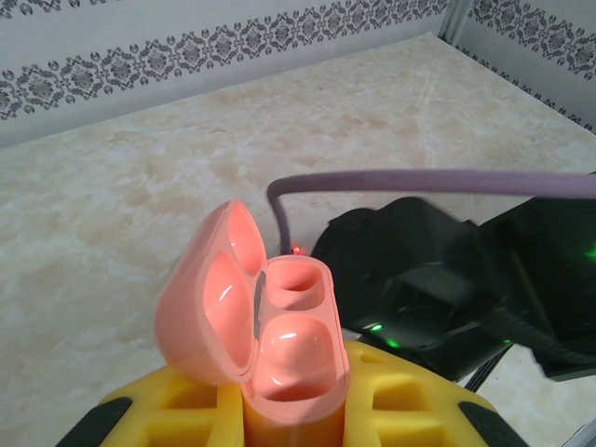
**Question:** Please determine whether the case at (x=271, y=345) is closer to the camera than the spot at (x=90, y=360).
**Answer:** Yep

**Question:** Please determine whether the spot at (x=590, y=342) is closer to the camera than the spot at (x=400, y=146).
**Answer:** Yep

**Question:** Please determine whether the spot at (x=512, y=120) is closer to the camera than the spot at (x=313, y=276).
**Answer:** Nope

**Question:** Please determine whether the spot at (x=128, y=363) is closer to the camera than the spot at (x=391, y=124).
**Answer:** Yep

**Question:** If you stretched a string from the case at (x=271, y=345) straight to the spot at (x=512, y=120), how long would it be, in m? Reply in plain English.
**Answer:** A string stretched from the case at (x=271, y=345) to the spot at (x=512, y=120) would measure 0.750 meters.

